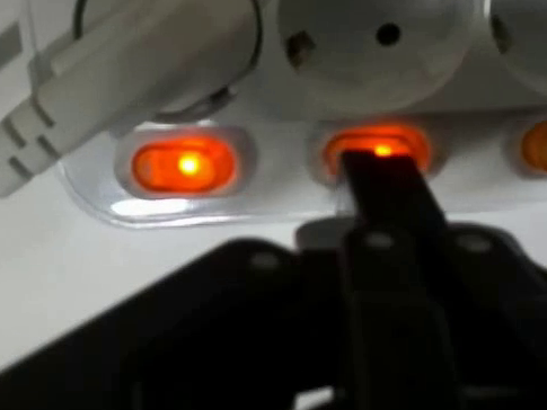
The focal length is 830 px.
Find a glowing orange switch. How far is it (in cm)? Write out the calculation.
Pixel: (379, 134)
Endpoints: (324, 150), (431, 147)
Size in pixels = √((431 − 324)² + (150 − 147)²) = 107 px
Real size ≈ 2.3 cm
Depth = focal length × real size / size in pixels = 830 × 2.3 / 107 = 17.8 cm
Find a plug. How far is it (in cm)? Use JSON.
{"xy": [153, 38], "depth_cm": 15.5}
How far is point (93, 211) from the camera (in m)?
0.19
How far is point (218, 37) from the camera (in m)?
0.16
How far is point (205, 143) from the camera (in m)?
0.18
